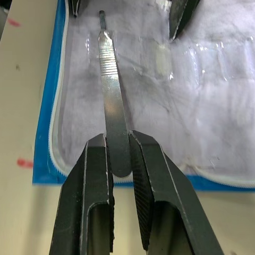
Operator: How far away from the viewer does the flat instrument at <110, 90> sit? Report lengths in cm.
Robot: 12.2
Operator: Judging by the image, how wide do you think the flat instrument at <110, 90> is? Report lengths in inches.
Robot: 0.4
